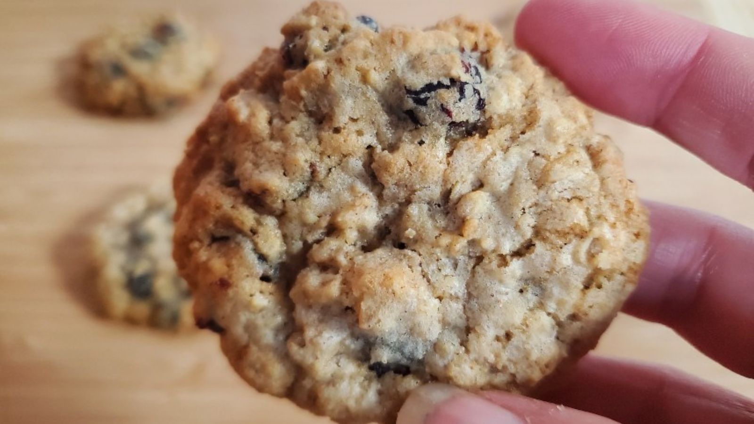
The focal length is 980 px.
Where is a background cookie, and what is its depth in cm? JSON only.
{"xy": [142, 262], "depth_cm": 44.3}
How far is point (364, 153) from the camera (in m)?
0.30
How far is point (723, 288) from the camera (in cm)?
36.2
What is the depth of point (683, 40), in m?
0.36
